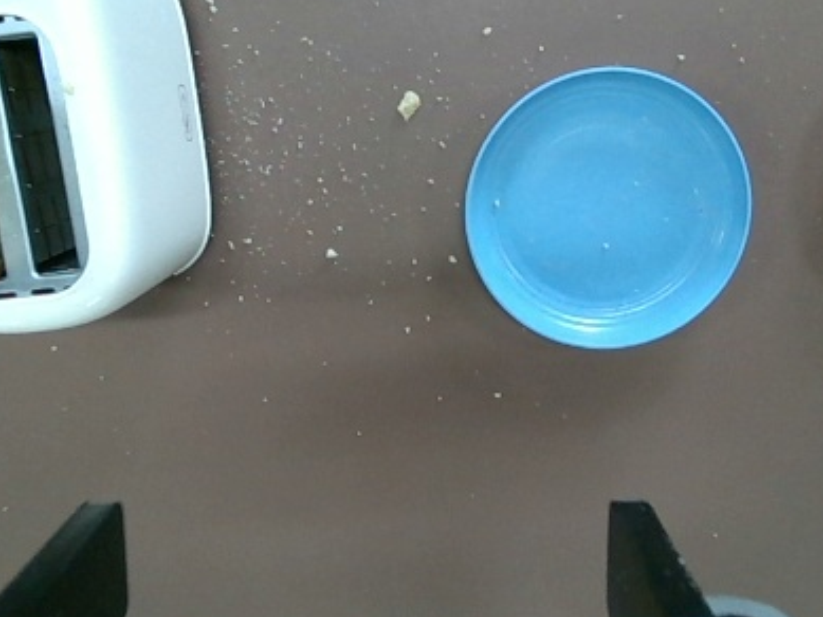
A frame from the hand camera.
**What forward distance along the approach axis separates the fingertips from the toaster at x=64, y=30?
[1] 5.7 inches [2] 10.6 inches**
2

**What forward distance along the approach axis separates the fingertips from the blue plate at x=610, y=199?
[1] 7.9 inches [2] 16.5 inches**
2

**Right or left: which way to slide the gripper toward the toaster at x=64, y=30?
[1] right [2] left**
2

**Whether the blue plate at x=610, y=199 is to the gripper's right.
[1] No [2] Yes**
2

